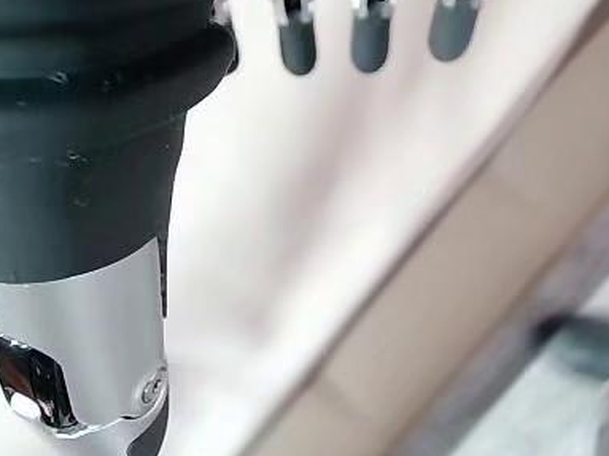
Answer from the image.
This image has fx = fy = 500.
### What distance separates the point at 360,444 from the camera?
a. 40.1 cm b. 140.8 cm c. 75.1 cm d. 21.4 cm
a. 40.1 cm

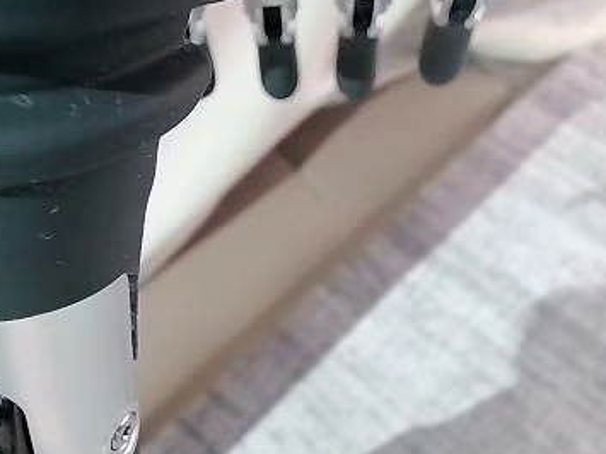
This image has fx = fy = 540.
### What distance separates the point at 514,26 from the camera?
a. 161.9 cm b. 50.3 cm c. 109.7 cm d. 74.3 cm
b. 50.3 cm

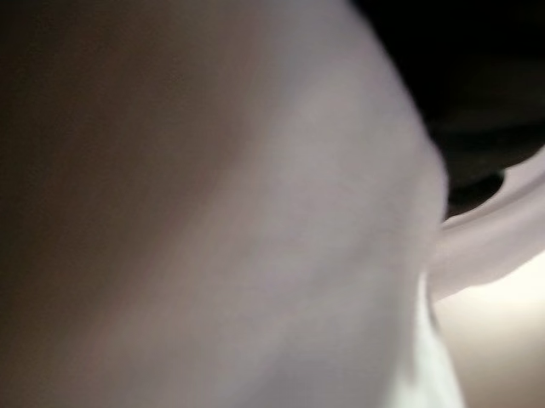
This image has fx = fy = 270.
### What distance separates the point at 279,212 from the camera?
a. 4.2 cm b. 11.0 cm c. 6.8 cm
c. 6.8 cm

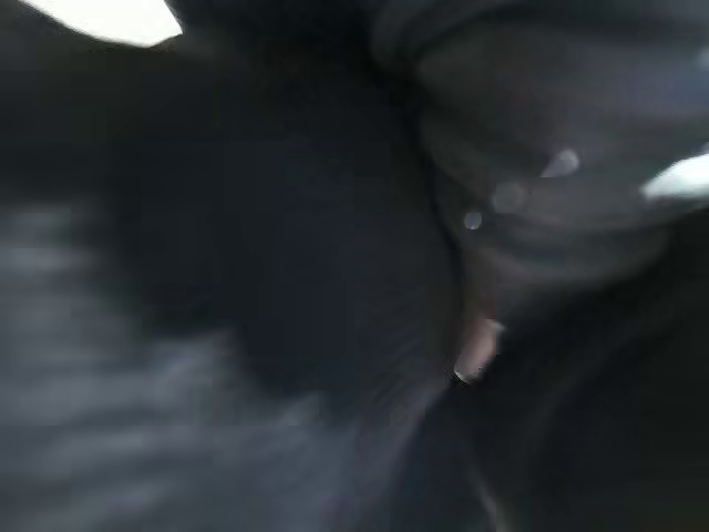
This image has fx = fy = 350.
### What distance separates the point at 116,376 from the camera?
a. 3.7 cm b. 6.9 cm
b. 6.9 cm

